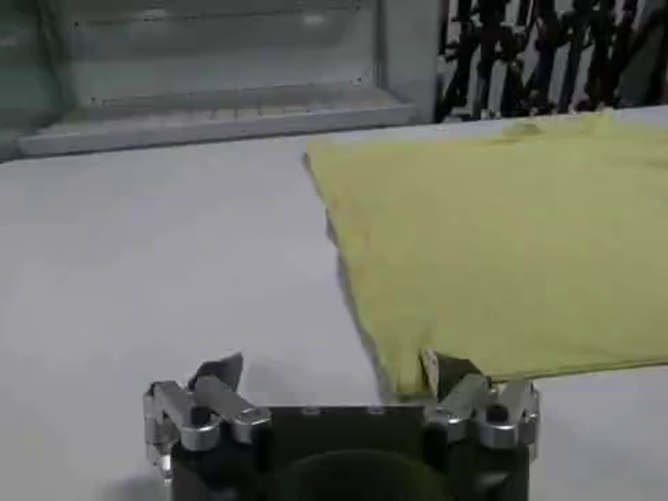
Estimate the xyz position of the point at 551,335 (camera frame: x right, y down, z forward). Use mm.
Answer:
(118, 46, 250)

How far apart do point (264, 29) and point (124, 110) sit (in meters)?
0.456

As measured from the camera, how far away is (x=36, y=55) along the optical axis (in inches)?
43.99

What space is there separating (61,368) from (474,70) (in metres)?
1.237

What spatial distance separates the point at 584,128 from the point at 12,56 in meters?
1.188

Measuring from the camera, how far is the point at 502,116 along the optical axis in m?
1.156

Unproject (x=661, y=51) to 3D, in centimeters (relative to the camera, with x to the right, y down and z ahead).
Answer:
(90.1, -54.9, 129.4)

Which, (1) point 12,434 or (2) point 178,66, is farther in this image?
(2) point 178,66

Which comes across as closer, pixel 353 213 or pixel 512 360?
pixel 512 360

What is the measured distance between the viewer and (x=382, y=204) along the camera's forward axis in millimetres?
409

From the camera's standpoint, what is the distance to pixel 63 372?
232 mm

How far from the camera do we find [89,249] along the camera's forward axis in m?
0.354

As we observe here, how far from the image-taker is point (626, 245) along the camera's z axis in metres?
0.331

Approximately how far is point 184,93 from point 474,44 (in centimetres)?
82.1

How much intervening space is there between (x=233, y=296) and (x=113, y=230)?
0.534 feet

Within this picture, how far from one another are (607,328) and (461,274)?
0.287ft

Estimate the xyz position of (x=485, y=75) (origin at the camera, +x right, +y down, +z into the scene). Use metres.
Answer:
(0.382, -0.445, 1.170)

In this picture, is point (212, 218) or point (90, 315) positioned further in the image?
point (212, 218)

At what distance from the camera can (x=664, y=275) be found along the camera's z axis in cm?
29.7

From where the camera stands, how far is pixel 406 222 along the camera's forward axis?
37.7cm

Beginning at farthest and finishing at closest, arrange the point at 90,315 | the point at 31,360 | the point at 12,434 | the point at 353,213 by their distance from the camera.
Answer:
the point at 353,213 > the point at 90,315 > the point at 31,360 > the point at 12,434

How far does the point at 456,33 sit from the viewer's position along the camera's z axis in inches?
51.50

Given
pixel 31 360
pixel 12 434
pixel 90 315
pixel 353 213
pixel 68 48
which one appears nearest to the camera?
pixel 12 434
